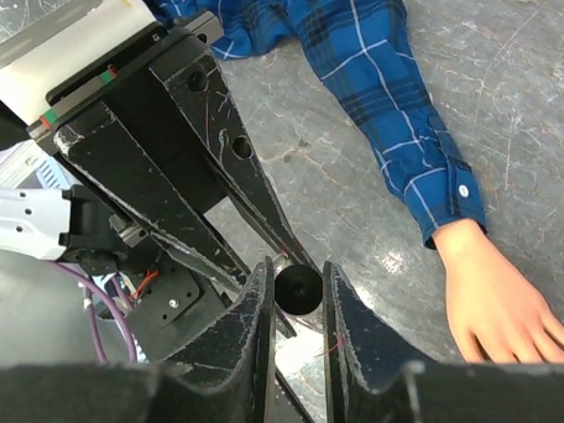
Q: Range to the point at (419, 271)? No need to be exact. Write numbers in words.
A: four hundred ninety-five millimetres
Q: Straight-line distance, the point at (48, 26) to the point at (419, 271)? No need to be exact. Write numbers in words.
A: four hundred twenty-nine millimetres
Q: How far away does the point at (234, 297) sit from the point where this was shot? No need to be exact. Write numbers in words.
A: five hundred sixty-nine millimetres
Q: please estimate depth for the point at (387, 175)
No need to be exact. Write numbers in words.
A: five hundred twelve millimetres
